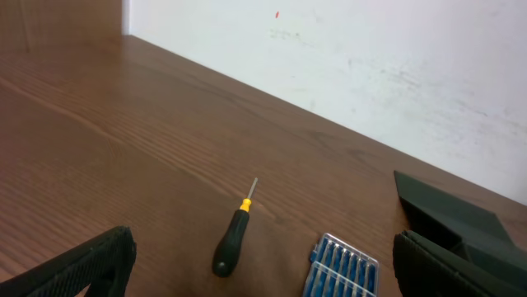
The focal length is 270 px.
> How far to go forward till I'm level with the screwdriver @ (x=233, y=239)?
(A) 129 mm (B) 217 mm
A
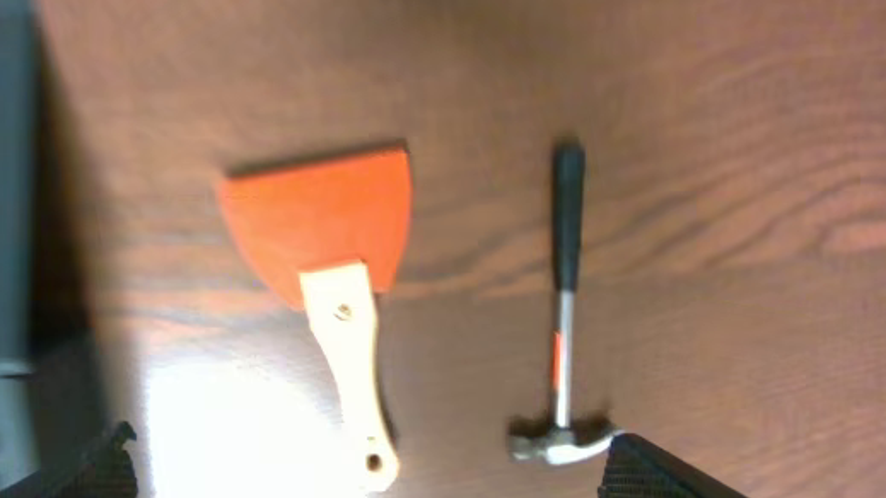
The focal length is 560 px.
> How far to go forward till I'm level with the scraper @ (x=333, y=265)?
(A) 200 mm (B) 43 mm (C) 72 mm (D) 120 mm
A
